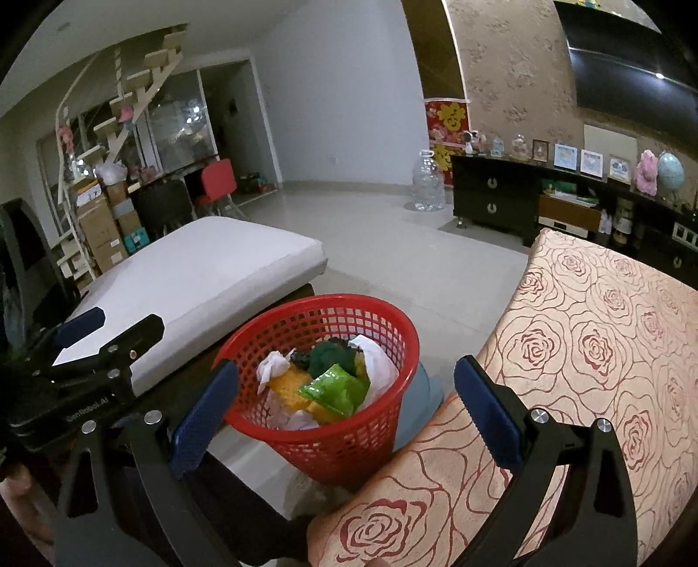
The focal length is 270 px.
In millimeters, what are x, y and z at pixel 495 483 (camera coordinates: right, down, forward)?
(128, 169, 159)

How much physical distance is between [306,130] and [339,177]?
70.7 cm

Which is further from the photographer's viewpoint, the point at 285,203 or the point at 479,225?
the point at 285,203

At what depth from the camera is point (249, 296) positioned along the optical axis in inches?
19.84

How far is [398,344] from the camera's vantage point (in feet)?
0.911

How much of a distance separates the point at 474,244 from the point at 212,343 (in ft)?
4.246

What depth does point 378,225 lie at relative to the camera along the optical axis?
1.727 metres

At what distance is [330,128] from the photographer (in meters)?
2.401

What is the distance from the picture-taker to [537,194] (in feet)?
3.399

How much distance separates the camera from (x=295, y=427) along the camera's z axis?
237 millimetres

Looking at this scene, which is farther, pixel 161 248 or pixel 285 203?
pixel 285 203

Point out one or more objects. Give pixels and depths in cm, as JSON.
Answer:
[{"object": "white-cushioned low bench", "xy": [210, 271], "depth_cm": 54.7}]

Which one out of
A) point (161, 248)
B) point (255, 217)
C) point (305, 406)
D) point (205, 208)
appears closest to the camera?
point (305, 406)

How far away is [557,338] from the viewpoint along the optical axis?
26.7cm

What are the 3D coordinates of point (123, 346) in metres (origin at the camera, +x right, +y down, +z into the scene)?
(-0.126, 0.033, 0.110)

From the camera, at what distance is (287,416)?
0.274 metres

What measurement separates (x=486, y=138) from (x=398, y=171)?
101.4 centimetres

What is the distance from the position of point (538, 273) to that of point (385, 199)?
1937 millimetres
